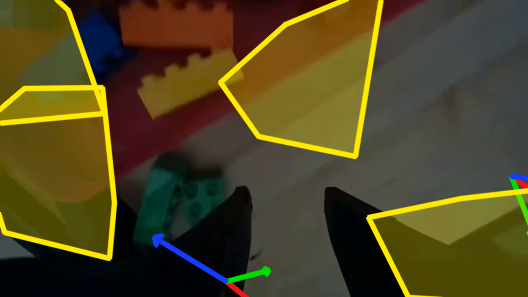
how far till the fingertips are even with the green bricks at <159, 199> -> 8.3 cm
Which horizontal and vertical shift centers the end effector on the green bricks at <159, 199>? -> 9.2 cm to the left, 4.9 cm down
